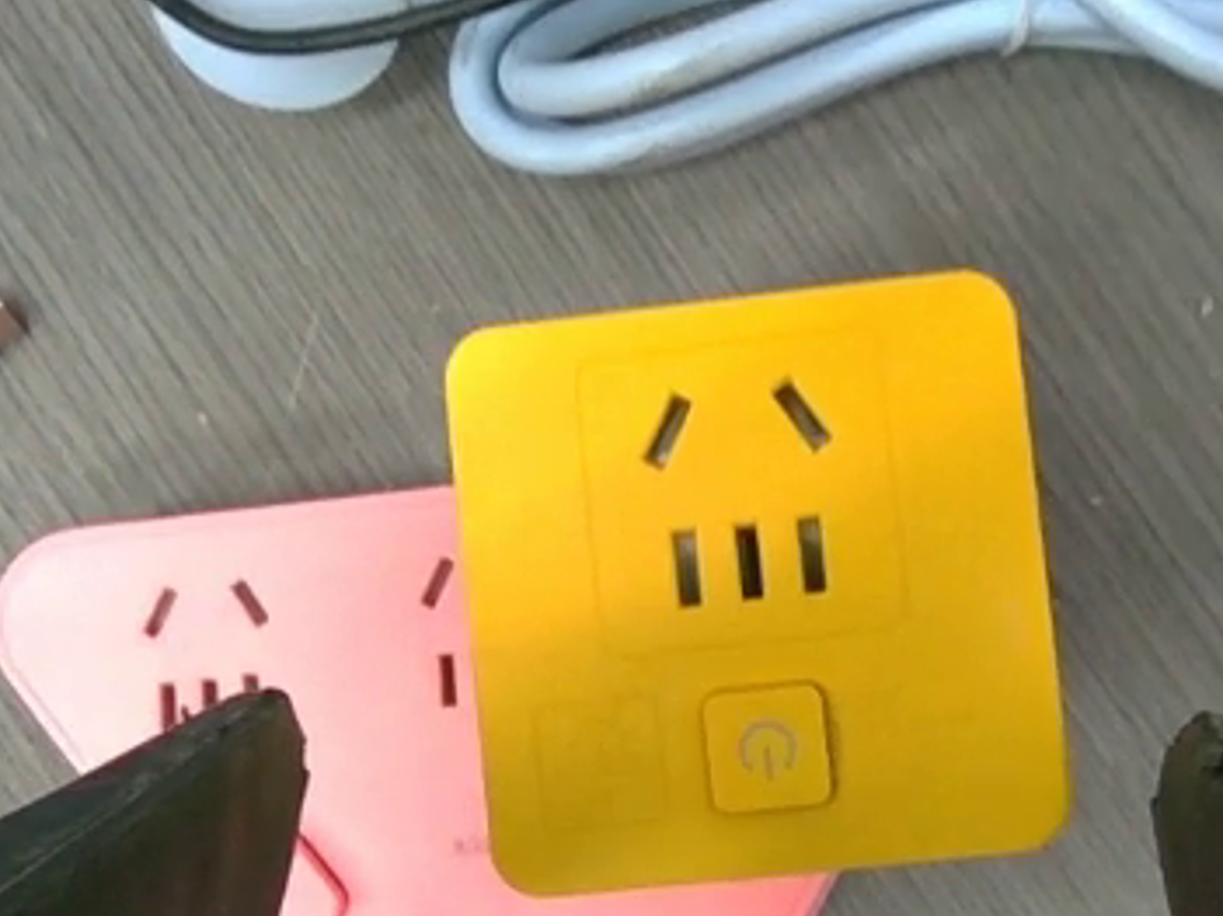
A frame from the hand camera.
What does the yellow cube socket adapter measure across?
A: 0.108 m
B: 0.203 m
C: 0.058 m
C
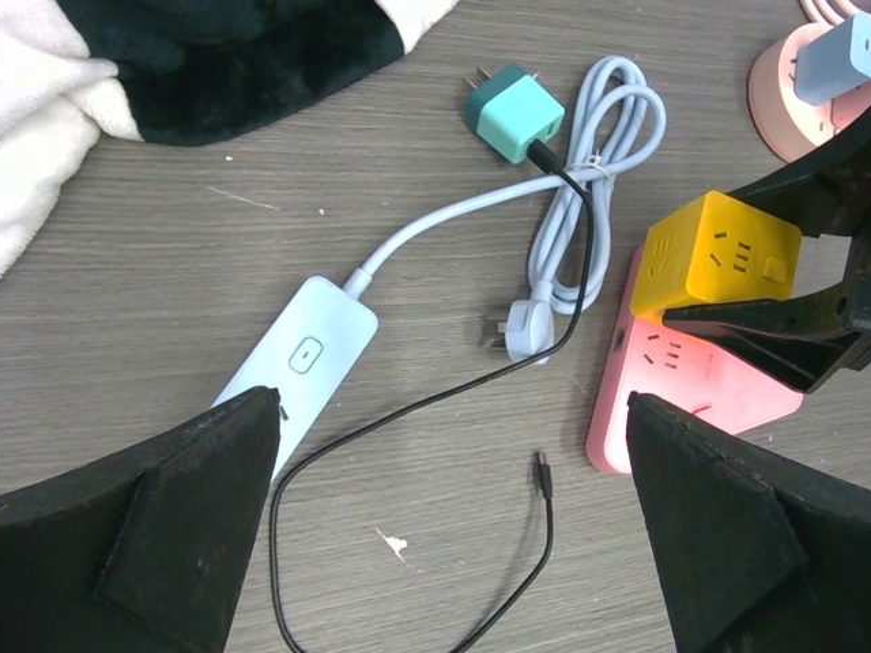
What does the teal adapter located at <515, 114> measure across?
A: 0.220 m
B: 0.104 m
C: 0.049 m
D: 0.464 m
C
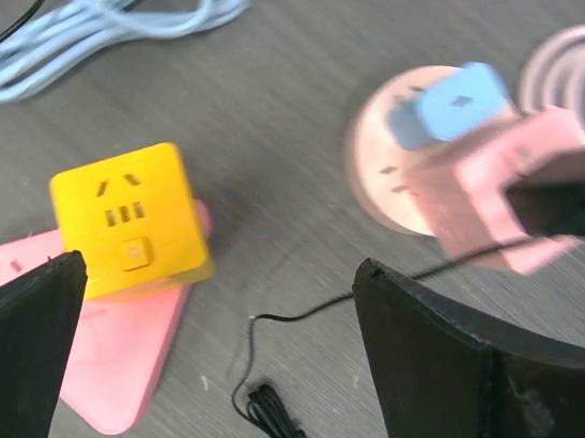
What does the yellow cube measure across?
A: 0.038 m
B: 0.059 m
B
